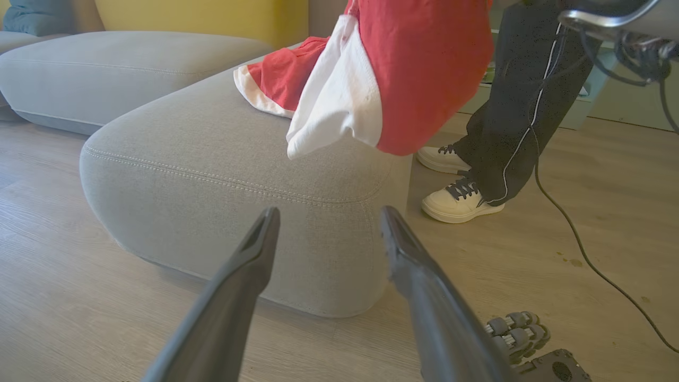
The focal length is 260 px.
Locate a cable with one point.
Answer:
[583, 250]

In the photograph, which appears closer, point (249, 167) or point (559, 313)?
point (249, 167)

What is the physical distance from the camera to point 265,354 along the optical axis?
1.602 feet

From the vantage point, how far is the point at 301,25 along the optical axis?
1212 mm

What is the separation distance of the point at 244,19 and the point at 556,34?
3.708 feet

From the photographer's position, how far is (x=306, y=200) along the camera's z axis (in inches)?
13.20

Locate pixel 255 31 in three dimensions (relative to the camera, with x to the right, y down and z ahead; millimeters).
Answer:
(-354, -665, 1122)

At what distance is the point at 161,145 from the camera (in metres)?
0.396

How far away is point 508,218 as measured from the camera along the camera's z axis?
80.6 centimetres

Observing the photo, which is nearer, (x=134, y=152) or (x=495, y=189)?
(x=134, y=152)

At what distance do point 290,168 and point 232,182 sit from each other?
8.1 centimetres

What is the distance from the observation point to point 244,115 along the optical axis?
44.2cm

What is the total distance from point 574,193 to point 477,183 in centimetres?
46.3

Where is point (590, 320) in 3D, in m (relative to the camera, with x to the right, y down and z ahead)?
(0.568, 0.308, 0.548)

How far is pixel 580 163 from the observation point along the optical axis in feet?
3.511

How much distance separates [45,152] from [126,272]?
0.865 meters

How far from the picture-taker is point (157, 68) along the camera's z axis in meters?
0.784
